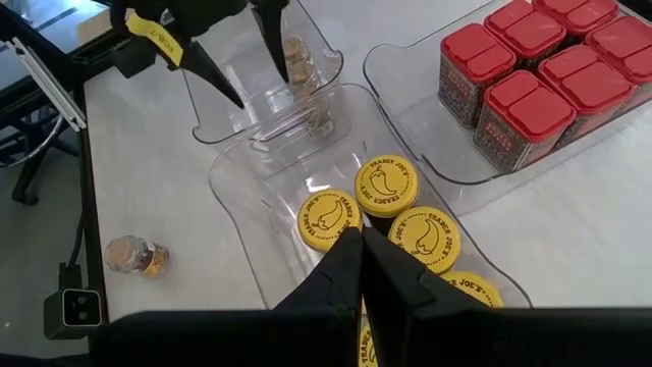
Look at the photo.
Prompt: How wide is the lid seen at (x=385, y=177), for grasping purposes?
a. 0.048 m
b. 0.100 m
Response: a

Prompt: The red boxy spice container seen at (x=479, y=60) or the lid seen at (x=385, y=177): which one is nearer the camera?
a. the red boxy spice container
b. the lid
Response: b

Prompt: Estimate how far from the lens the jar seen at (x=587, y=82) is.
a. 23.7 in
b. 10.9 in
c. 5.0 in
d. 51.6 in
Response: b

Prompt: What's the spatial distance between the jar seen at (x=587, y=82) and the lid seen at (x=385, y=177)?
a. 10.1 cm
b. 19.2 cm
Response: b

